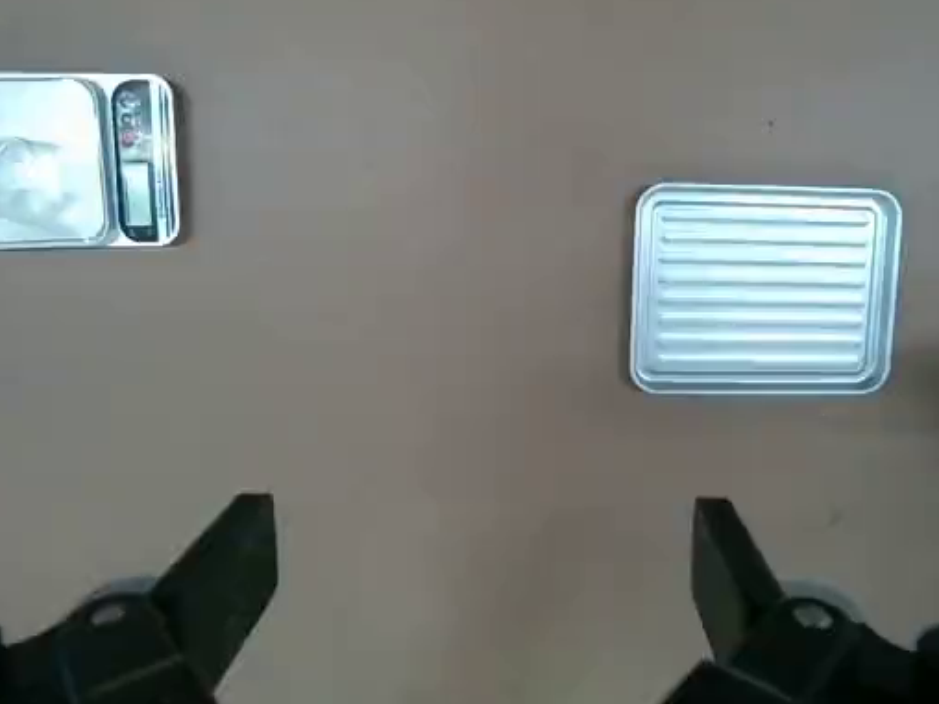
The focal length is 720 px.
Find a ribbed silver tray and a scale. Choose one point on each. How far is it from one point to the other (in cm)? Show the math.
Ribbed silver tray: at (766, 285), depth ≈ 68.6 cm
Scale: at (58, 159), depth ≈ 61.1 cm
Gap in the image plane ≈ 64.1 cm
Depth gap = 68.6 − 61.1 = 7.5 cm
Distance = √(gap in the image plane² + depth gap²) = √(64.1² + 7.5²) = 64.5 cm
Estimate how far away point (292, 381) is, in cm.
66.6
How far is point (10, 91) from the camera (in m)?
0.603
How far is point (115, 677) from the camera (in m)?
0.079
